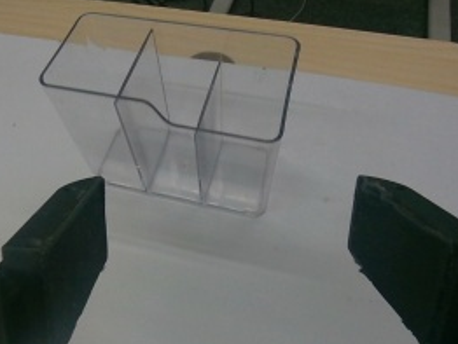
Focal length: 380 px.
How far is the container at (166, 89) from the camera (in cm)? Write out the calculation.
True span ≈ 11.1 cm
Edge pixels: (146, 190), (177, 24)
Apparent span = √((177 − 146)² + (190 − 24)²) = 169 px
Depth = focal length × true span ÷ apparent span = 380 × 11.1 ÷ 169 = 25.0 cm
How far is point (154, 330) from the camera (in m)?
0.23
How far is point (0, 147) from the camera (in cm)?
30.9
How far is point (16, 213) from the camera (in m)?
0.27
